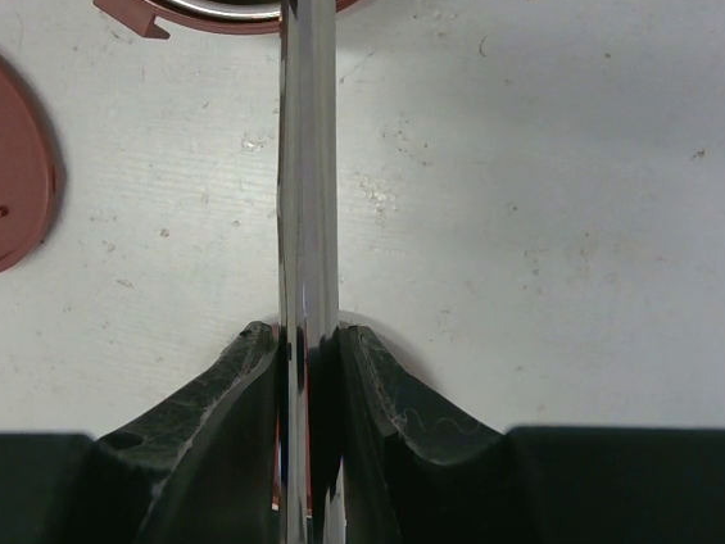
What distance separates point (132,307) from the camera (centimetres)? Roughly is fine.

That's 33 cm.

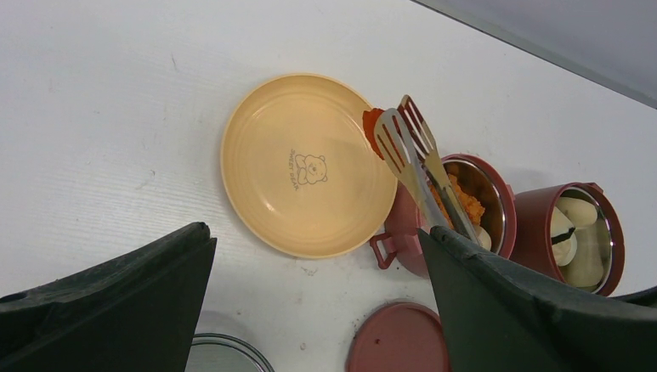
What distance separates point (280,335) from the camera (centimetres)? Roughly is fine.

That's 37 cm.

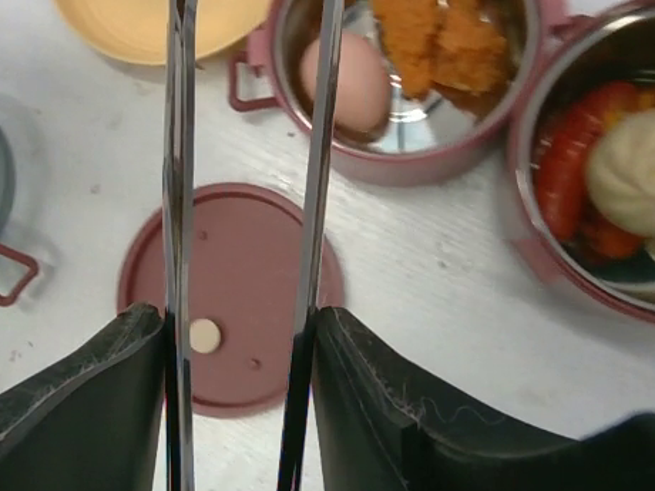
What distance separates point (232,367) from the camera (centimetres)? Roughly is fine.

That's 38 cm.

